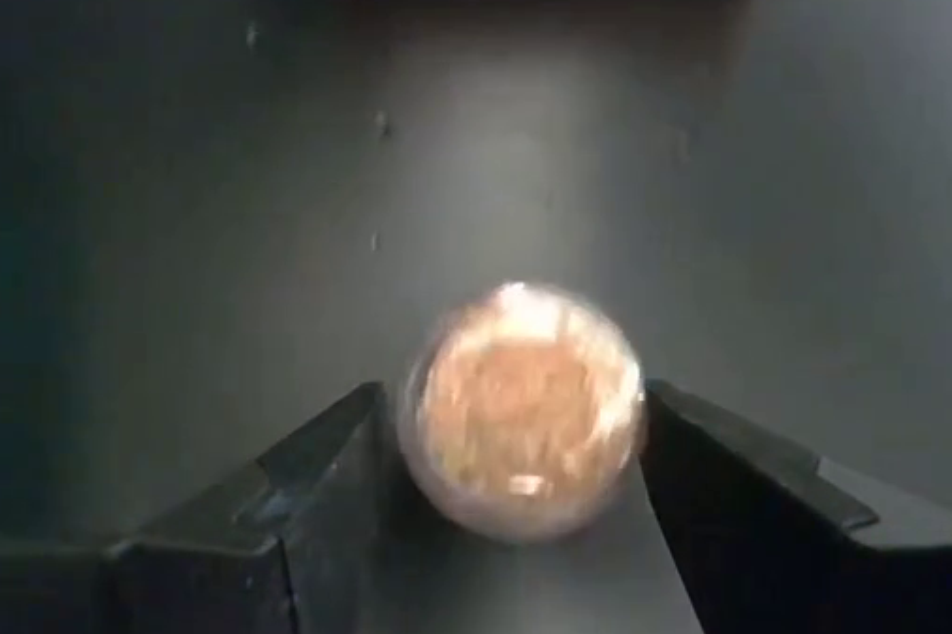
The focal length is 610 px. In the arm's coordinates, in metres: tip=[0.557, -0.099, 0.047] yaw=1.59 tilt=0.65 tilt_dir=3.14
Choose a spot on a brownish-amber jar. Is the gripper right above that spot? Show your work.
Brownish-amber jar: pixel (522, 409)
Where the gripper would land: (507, 412)
Error right in the image ≈ 0.001 m
Error up in the image ≈ 0.000 m
Image right, in the arm's axes = (cos(yaw), sin(yaw)) = (cos(1.59), sin(1.59)) = (-0.019, 1.000)
Image up, in the arm's axes = (-sin(yaw), cos(yaw)) = (-1.000, -0.019)
Move = error right × image right + error up × image up = 0.001 × (-0.019, 1.000) + 0.000 × (-1.000, -0.019) = (0.000, 0.001) m
Target = tip + move = (0.557, -0.099) + (0.000, 0.001) = (0.557, -0.098) m
Length of the move = √(0.000² + 0.001²) = 0.001 m
Lined up (within 0.02 m)? 0.001 < 0.02, so yes
